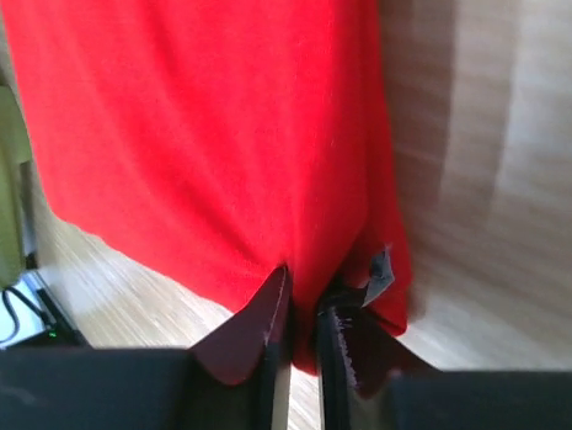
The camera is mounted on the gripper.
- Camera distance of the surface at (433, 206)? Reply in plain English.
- Estimated at 12.3 centimeters.
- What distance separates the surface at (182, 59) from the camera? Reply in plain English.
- The surface at (182, 59) sits about 16.5 centimeters away.
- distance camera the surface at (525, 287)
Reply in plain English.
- Roughly 10.9 centimeters from the viewpoint.
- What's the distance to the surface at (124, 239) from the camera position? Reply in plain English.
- Roughly 23.1 centimeters.
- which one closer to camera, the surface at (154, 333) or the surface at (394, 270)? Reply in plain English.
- The surface at (394, 270), I think.
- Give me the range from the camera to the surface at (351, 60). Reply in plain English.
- Maybe 11.2 centimeters.
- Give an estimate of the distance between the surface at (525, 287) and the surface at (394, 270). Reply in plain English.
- Straight line: 3.2 centimeters.
